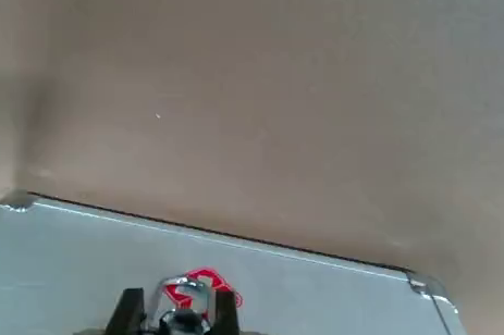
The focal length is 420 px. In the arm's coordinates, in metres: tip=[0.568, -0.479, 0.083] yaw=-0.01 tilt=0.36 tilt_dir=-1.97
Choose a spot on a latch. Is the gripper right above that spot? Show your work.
Latch: pixel (181, 330)
Spot straight below the gripper: (180, 312)
Offset right in the image ≈ 0.004 m
Offset up in the image ≈ 0.012 m (as if seen from straight overhead; perspective puts the point's pixel below the landing spot)
Image right, in the arm's axes = (cos(yaw), sin(yaw)) = (cos(-0.01), sin(-0.01)) = (1.000, -0.010)
Image up, in the arm's axes = (-sin(yaw), cos(yaw)) = (0.010, 1.000)
Move = offset right × image right + offset up × image up = 0.004 × (1.000, -0.010) + 0.012 × (0.010, 1.000) = (0.004, 0.012) m
Goal = tip + move = (0.568, -0.479) + (0.004, 0.012) = (0.572, -0.467) m
Distance to move = √(0.004² + 0.012²) = 0.013 m
Lined up (within 0.02 m)? 0.013 < 0.02, so yes
